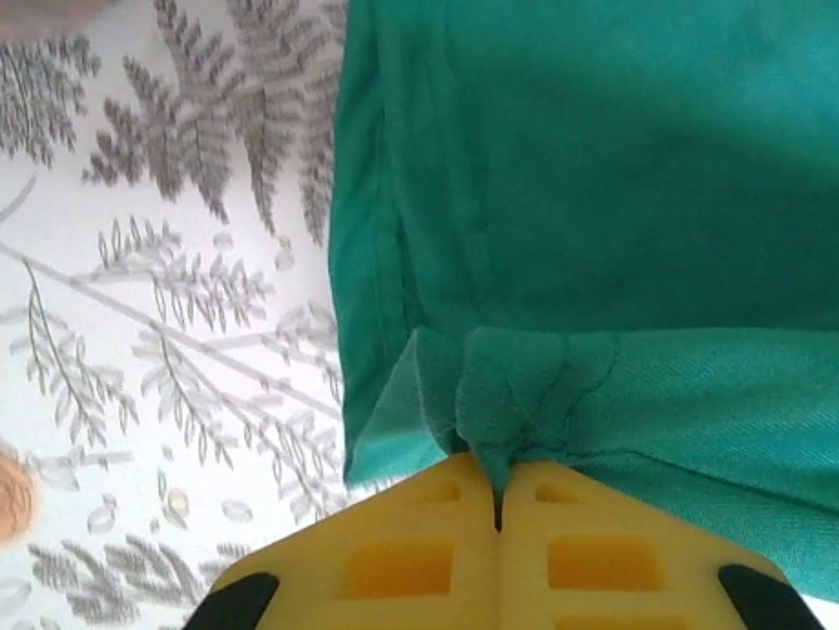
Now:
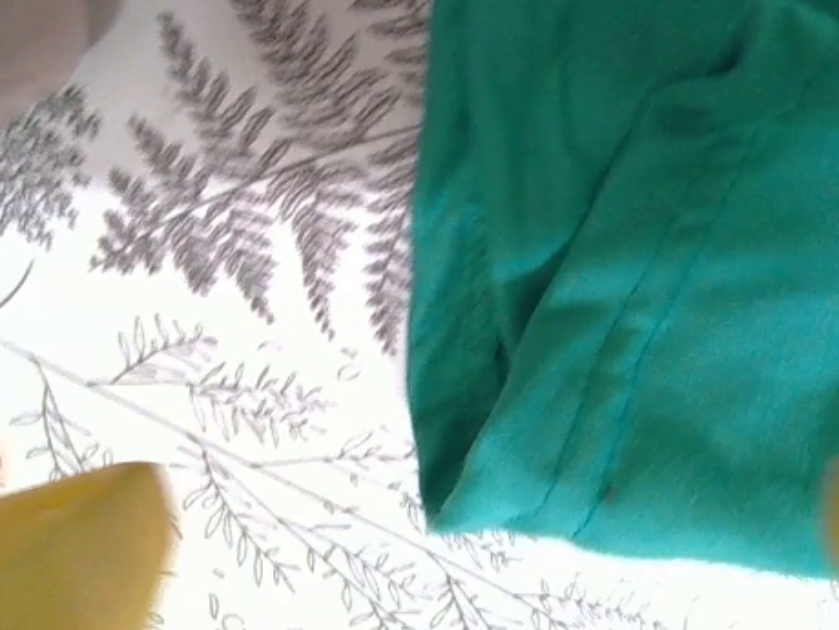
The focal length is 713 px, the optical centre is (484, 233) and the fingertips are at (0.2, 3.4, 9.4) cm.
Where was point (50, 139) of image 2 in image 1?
[58, 77]
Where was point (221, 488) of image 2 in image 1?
[175, 372]
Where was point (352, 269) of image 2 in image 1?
[291, 173]
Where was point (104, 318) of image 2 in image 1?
[89, 223]
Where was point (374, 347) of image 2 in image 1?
[307, 239]
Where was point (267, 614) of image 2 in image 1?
[208, 491]
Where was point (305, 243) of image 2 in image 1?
[254, 154]
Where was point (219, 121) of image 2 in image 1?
[193, 59]
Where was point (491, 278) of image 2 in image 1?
[393, 170]
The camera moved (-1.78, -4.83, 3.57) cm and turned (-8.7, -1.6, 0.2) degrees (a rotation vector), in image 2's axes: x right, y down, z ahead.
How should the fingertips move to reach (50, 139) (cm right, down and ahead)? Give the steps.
In image 1: (58, 77)
Lens distortion: small
With the camera's turn undone = (58, 77) rotated by (8.7, 1.6, -0.2) degrees = (65, -36)
Parallax in y = -36 - 139 = -175 px
Pixels from centre = -36 - 233 = -269 px
Depth = (focal length * move down - pixels from centre * move ahead) / parallax = (713 * (-4.83) - (-269) * 3.57) / (-175) = (-3443.79 - (-960.33)) / (-175) = -2483.46 / (-175) = 14.2 cm
Right of the camera ~ -8.8 cm
Down from the camera ~ -1.9 cm
From the fingertips = (right, down, depth) - fingertips = (-8.8, -1.9, 14.2) - (0.2, 3.4, 9.4) = (-9.0, -5.3, 4.8) cm
Between the fingers? no
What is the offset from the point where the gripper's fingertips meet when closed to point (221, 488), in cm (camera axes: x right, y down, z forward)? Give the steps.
In image 1: (175, 372)
Lens distortion: small
With the camera's turn undone = (175, 372) rotated by (8.7, 1.6, -0.2) degrees = (204, 262)
Parallax in y = 262 - 488 = -226 px
Pixels from centre = 262 - 233 = 29 px
Depth = (focal length * move down - pixels from centre * move ahead) / parallax = (713 * (-4.83) - 29 * 3.57) / (-226) = (-3443.79 - 103.53) / (-226) = -3547.32 / (-226) = 15.7 cm
Right of the camera = (x - centre x) * depth / focal length = (221 - 484) * 15.7 / 713 = -5.8 cm
Down from the camera = (y - centre y) * depth / focal length = (488 - 233) * 15.7 / 713 = 5.6 cm
From the fingertips = (right, down, depth) - fingertips = (-5.8, 5.6, 15.7) - (0.2, 3.4, 9.4) = (-6.0, 2.2, 6.3) cm
Between the fingers? no
